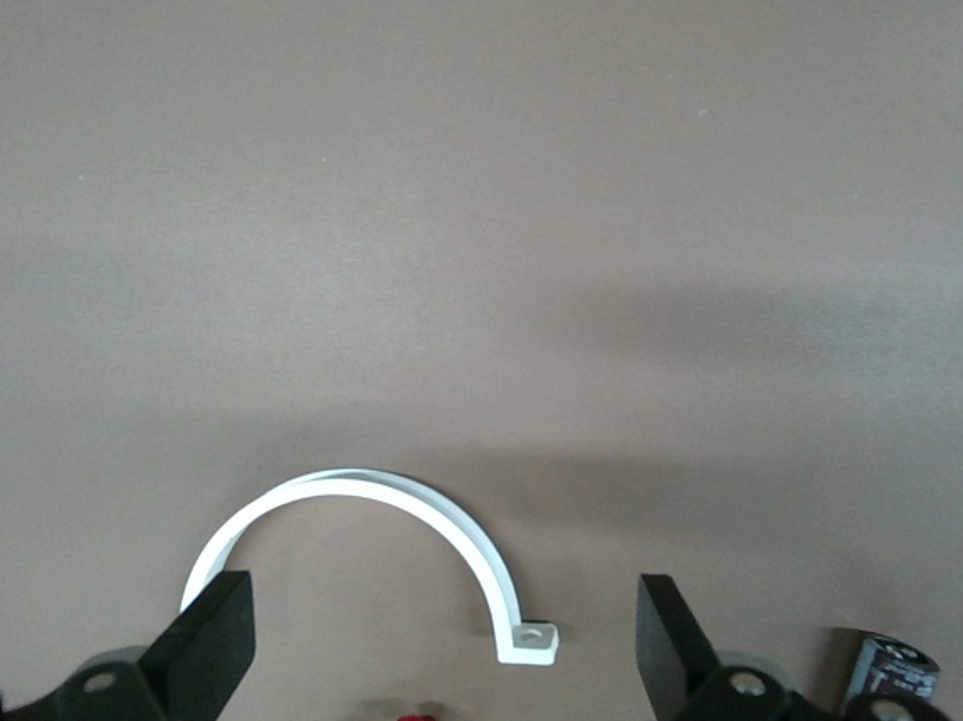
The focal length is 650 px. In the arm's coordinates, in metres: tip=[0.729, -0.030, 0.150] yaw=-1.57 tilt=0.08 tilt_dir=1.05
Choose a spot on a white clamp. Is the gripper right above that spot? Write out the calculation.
White clamp: at (468, 538)
Where the gripper would land: (486, 475)
Error right in the image ≈ -0.007 m
Error up in the image ≈ -0.023 m
Image right, in the arm's axes = (cos(yaw), sin(yaw)) = (cos(-1.57), sin(-1.57)) = (0.001, -1.000)
Image up, in the arm's axes = (-sin(yaw), cos(yaw)) = (1.000, 0.001)
Move = error right × image right + error up × image up = -0.007 × (0.001, -1.000) + (-0.023) × (1.000, 0.001) = (-0.023, 0.007) m
New position = tip + move = (0.729, -0.030) + (-0.023, 0.007) = (0.706, -0.023) m
Length of the move = √((-0.023)² + 0.007²) = 0.024 m
Lined up (within 0.02 m)? 0.024 ≥ 0.02, so no
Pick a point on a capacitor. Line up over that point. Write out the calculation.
Capacitor: at (884, 673)
Where the gripper would land: (486, 475)
Error right in the image ≈ 0.178 m
Error up in the image ≈ -0.084 m
Image right, in the arm's axes = (cos(yaw), sin(yaw)) = (cos(-1.57), sin(-1.57)) = (0.001, -1.000)
Image up, in the arm's axes = (-sin(yaw), cos(yaw)) = (1.000, 0.001)
Move = error right × image right + error up × image up = 0.178 × (0.001, -1.000) + (-0.084) × (1.000, 0.001) = (-0.084, -0.178) m
New position = tip + move = (0.729, -0.030) + (-0.084, -0.178) = (0.645, -0.208) m
Length of the move = √((-0.084)² + (-0.178)²) = 0.197 m
Lined up before the move (within 0.02 m)? 0.197 ≥ 0.02, so no
